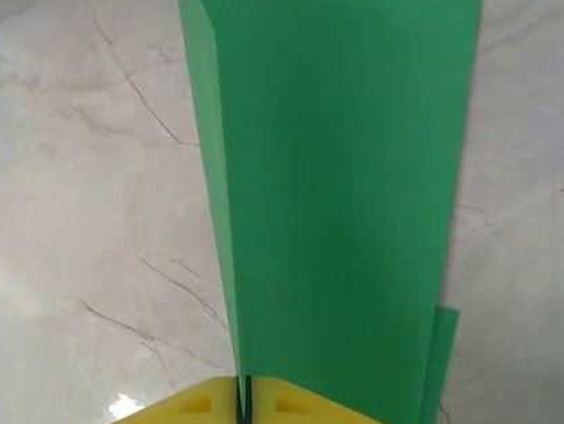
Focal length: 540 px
Query: what is distance between the spot at (299, 420) and the spot at (330, 286)
Give it in cm.
Result: About 4.5 centimeters
Query: Give the depth of the spot at (267, 337) relative to the camera. Give it in cm.
Result: About 11.7 centimeters
Query: Find the distance between the spot at (330, 286) and the camera. Give it in cm.
Result: About 11.6 centimeters
Query: Find the distance between the spot at (371, 351) and the spot at (526, 326). Give it in cm.
Result: About 2.9 centimeters
Query: Give me the range from the camera to the spot at (371, 351). Give it in cm.
Result: About 11.0 centimeters
